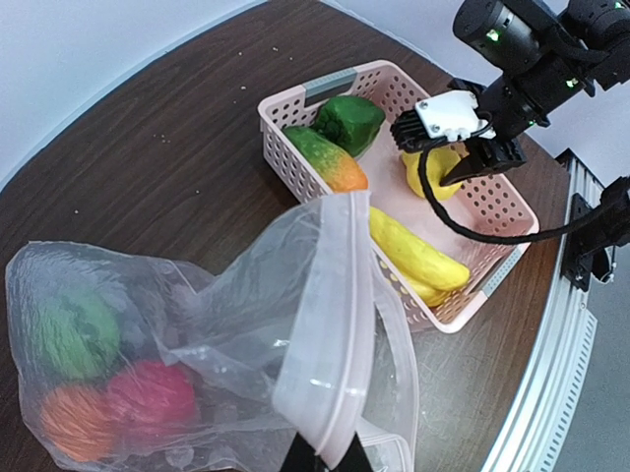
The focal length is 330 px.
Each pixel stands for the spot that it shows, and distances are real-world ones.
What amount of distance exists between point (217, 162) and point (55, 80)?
0.907 feet

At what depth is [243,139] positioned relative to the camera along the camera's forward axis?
1.295 ft

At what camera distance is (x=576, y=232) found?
45.2cm

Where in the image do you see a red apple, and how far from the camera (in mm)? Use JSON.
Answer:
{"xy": [153, 392], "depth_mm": 228}

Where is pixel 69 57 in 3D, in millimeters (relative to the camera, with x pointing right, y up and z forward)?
(-344, 256, 306)

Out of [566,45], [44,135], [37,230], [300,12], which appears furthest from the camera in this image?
[300,12]

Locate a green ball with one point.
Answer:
(71, 335)

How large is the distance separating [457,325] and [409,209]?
176 mm

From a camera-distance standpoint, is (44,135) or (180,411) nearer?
(180,411)

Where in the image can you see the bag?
[236,315]

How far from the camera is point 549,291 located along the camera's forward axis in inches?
16.22

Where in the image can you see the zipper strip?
(346, 296)

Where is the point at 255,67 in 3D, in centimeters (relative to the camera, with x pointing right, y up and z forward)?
(-10.4, 27.4, 44.9)

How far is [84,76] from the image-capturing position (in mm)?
349

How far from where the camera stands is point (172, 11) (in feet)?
1.334

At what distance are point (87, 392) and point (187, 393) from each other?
0.089 meters

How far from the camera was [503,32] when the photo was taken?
0.184 metres

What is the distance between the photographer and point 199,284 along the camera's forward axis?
313mm

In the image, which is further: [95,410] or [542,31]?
[95,410]

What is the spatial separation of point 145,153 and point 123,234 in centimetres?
10.9

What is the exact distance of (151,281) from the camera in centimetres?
30.0
